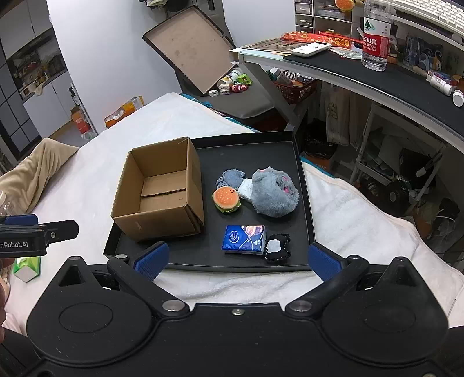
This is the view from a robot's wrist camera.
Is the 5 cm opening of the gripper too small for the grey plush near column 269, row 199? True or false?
True
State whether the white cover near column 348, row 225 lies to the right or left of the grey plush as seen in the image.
right
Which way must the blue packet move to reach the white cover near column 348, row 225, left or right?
right
